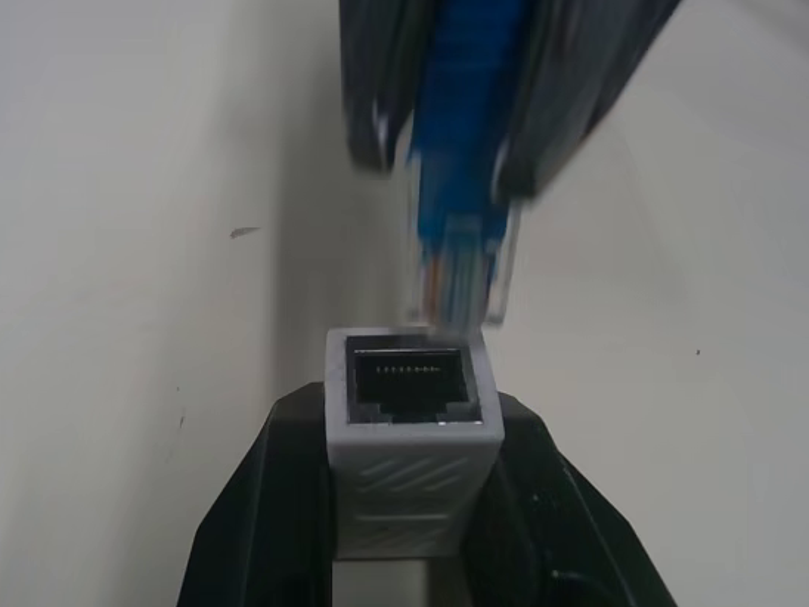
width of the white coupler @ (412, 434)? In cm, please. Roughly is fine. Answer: 2 cm
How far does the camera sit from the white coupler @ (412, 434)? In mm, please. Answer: 67 mm
